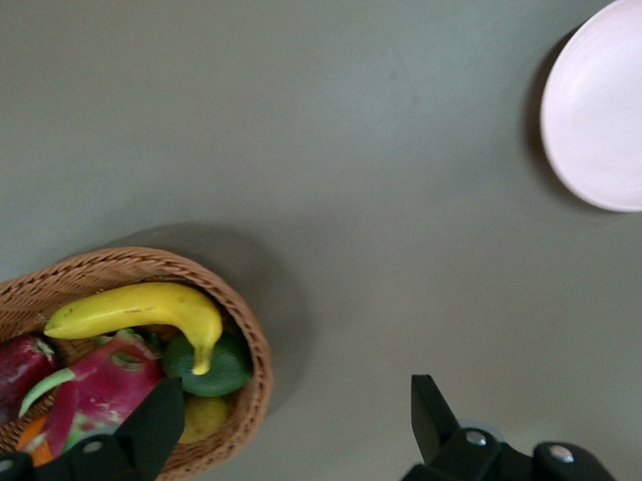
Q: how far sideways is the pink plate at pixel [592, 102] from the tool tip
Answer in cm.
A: right: 27.3
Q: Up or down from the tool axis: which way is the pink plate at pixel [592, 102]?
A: up
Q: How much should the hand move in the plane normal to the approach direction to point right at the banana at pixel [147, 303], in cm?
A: left: 15.2 and down: 2.1
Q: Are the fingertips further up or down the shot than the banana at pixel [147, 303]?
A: down
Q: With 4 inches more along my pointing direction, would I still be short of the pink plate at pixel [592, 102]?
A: yes
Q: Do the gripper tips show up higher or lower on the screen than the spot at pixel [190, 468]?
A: higher
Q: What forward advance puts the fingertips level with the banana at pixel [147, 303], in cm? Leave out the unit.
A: 20.0
